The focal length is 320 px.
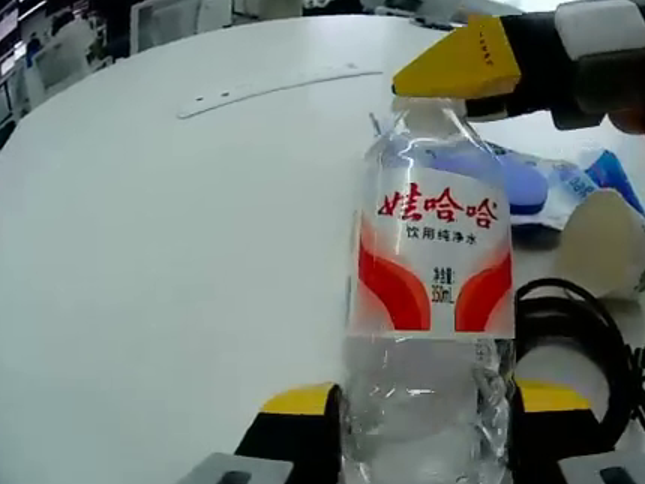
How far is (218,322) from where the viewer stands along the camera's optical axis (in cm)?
15.9

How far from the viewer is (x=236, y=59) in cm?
47.6

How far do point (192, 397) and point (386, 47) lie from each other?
2.154ft

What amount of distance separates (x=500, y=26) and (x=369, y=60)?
1.475ft

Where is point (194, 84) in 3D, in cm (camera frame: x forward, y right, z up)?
(39.7, -20.2, 22.2)

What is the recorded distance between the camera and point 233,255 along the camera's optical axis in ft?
0.622

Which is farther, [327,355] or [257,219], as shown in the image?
[257,219]

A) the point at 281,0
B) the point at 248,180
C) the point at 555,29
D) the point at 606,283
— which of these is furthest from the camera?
the point at 281,0

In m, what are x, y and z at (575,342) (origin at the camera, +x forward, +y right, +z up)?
(0.136, 0.145, -0.061)

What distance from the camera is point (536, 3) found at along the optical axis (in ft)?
4.696

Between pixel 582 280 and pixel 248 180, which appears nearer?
pixel 582 280

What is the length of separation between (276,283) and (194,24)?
6.209ft

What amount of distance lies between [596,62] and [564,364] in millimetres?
156

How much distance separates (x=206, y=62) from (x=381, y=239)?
553 millimetres

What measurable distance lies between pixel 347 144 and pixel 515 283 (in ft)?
0.599

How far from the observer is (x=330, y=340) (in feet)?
0.497

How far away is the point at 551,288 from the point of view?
0.163m

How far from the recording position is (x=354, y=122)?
0.997ft

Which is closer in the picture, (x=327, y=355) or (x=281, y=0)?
(x=327, y=355)

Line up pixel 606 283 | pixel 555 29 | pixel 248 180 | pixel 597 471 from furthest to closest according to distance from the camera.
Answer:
1. pixel 248 180
2. pixel 606 283
3. pixel 555 29
4. pixel 597 471

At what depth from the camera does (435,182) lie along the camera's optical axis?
0.094m

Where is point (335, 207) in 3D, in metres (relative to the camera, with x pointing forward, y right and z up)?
(0.216, 0.008, 0.023)

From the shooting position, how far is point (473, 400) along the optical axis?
0.244ft
